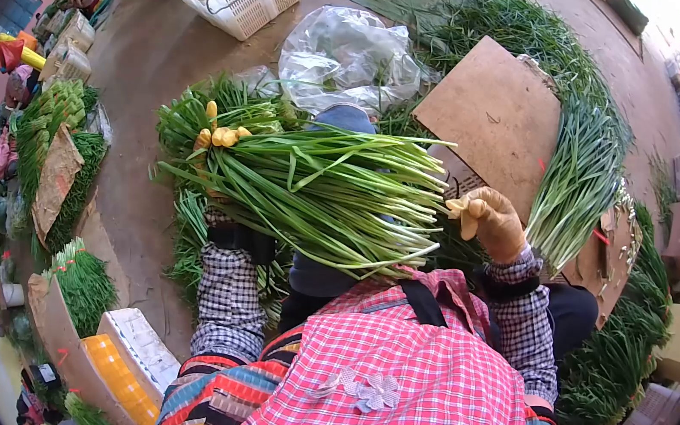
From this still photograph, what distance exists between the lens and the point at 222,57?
3.184 feet

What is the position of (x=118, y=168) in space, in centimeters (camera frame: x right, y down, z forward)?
(-120.2, -23.4, 103.5)

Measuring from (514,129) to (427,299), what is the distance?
0.414 m

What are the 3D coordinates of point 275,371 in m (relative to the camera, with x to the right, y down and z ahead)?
(-0.055, 0.135, 0.189)

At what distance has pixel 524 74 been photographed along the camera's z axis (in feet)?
1.505

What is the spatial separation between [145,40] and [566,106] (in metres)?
2.039

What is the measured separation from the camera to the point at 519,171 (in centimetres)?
44.7

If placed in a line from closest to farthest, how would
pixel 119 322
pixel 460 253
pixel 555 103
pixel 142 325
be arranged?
1. pixel 555 103
2. pixel 460 253
3. pixel 119 322
4. pixel 142 325

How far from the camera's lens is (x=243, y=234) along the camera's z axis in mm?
357

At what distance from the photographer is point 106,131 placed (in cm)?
102.4

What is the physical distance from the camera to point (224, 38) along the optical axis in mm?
963

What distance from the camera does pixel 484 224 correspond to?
308 millimetres

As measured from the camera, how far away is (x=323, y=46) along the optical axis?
36.47 inches

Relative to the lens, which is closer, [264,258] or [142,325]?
[264,258]

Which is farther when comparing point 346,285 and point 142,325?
point 142,325

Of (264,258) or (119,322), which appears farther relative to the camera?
(119,322)

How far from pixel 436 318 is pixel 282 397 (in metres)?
0.207

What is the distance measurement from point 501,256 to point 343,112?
1.018 ft

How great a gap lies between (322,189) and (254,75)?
2.543 feet

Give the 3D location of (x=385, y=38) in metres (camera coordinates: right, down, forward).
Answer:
(0.174, -0.660, 0.828)

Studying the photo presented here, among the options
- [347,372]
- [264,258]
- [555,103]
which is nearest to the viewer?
[347,372]

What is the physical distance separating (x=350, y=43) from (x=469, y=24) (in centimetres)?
58.6

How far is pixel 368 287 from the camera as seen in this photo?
39.2 cm
